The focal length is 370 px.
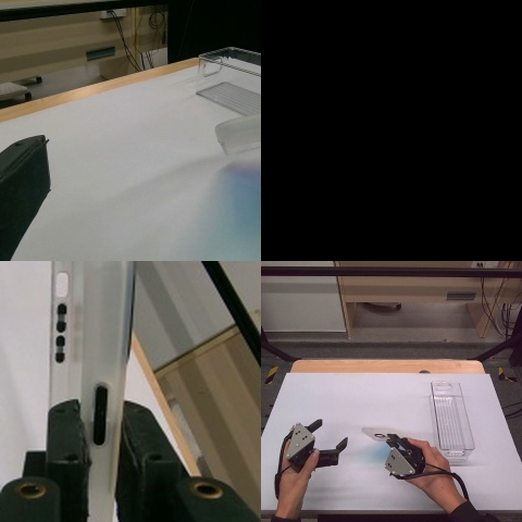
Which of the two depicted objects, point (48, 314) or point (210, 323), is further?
point (210, 323)

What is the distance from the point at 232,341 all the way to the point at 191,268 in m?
0.320

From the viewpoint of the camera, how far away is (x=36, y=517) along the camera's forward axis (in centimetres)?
6.2

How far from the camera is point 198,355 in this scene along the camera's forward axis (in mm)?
1511

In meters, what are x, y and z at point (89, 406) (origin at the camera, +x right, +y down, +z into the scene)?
(-0.010, 0.004, 0.087)

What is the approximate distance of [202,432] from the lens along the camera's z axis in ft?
4.919

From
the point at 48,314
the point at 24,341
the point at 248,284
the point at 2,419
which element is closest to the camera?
the point at 2,419

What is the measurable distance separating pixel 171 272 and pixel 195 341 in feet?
0.967

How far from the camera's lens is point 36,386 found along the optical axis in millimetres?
274

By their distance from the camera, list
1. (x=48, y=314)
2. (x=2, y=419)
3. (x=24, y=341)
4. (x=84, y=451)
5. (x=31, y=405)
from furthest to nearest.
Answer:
1. (x=48, y=314)
2. (x=24, y=341)
3. (x=31, y=405)
4. (x=2, y=419)
5. (x=84, y=451)

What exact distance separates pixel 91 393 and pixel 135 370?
0.377 m

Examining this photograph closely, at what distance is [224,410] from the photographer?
1.461 metres

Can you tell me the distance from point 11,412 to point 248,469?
1308 mm

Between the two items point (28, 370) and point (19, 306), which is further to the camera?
point (19, 306)

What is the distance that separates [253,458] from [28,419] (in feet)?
4.210

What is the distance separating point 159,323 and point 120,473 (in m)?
1.486

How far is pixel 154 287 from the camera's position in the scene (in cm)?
155.4

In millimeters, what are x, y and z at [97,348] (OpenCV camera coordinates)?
(-8, -9, 83)

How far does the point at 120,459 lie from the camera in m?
0.092

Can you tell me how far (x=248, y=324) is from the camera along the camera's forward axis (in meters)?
1.114

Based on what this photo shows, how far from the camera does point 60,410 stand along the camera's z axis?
0.097 m

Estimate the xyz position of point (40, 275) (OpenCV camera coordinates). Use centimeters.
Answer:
(-9.1, -11.6, 36.6)

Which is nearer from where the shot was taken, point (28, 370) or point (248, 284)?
point (28, 370)
